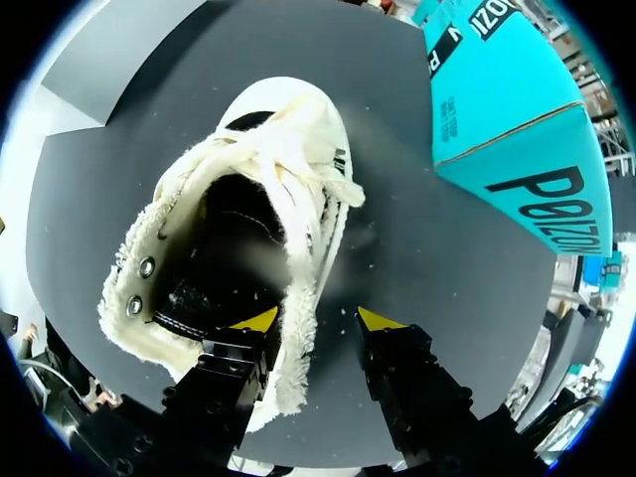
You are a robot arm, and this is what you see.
> At what distance from the camera does point x=448, y=336 appear? (in cm) Digits only.
17.0
> For this image, determine the depth of point x=426, y=339. (in cm) Digits only.
7.9
> Let me check the distance from point x=160, y=255 to point x=426, y=339. (in cm) Digits only.
12.4
